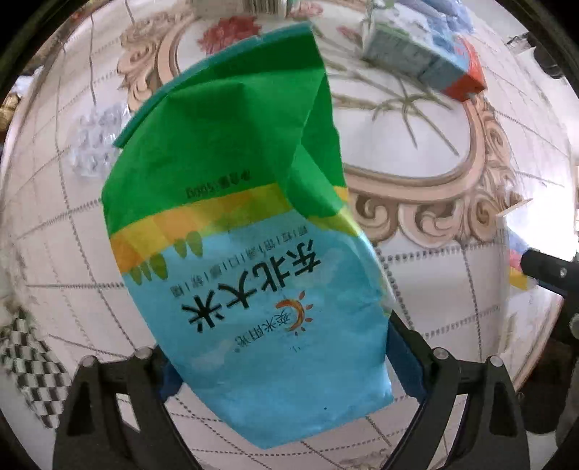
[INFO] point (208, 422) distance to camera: 5.3 in
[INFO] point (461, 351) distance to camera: 5.2 in
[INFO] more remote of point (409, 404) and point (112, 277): point (409, 404)
